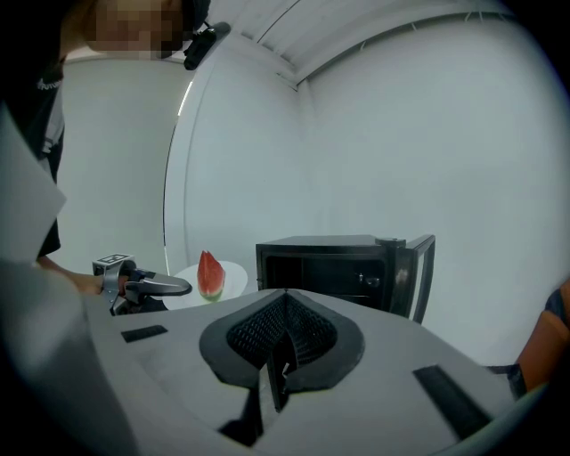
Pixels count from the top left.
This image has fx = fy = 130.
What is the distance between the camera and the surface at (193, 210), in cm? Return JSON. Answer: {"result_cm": 57.0}
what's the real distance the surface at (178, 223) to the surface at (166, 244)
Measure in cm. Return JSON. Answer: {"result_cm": 11.0}
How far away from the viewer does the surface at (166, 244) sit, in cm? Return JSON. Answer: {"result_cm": 48.6}
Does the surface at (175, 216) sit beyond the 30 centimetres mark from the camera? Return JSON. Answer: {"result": true}
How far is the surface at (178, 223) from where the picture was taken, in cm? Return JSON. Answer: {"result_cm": 52.9}
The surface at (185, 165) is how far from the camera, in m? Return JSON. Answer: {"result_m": 0.585}
